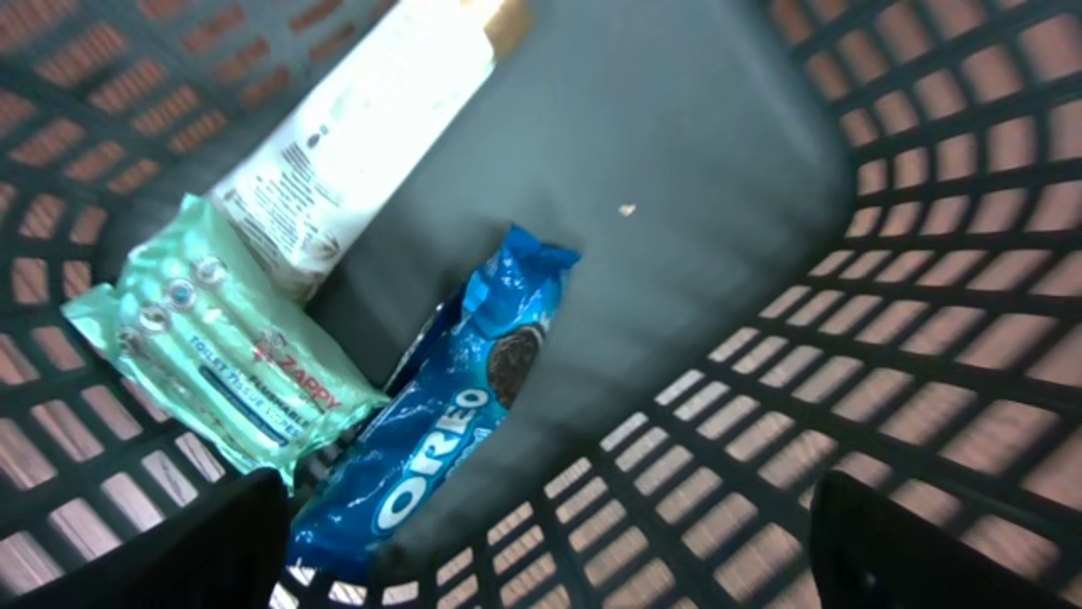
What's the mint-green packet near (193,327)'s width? roughly 6.7cm
